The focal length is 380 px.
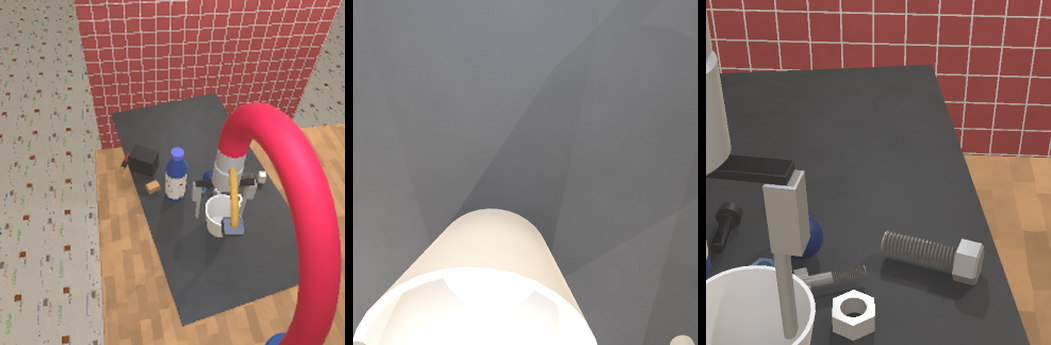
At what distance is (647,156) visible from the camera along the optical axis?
7.31 inches

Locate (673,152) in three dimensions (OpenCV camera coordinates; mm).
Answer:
(72, -10, 185)

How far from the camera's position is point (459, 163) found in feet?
0.609

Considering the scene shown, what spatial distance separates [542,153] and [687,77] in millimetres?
75

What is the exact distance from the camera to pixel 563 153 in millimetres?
185

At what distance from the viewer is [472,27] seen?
0.167 metres

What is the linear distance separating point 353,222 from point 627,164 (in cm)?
14.4

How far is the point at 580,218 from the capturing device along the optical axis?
19.5 cm

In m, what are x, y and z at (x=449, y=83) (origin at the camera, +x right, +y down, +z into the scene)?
(-0.035, -0.041, 0.174)

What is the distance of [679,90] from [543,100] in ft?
0.207

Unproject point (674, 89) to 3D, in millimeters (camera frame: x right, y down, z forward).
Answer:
(69, -39, 176)

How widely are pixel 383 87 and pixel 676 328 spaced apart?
0.204 metres

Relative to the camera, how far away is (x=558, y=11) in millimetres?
165

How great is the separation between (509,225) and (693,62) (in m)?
0.111

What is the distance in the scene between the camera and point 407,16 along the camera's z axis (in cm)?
16.5

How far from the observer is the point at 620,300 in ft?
0.691

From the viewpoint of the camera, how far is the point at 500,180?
0.619ft
